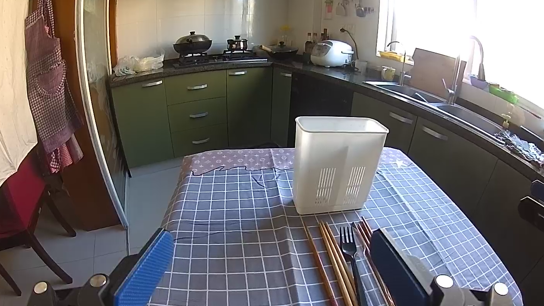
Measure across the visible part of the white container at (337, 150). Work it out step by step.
True size ≈ 16.8 cm
Edges: (337, 210), (342, 117)
Size in pixels = √((342 − 337)² + (210 − 117)²) = 93 px
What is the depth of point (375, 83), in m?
1.206
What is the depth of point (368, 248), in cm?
34.9
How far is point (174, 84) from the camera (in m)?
1.535
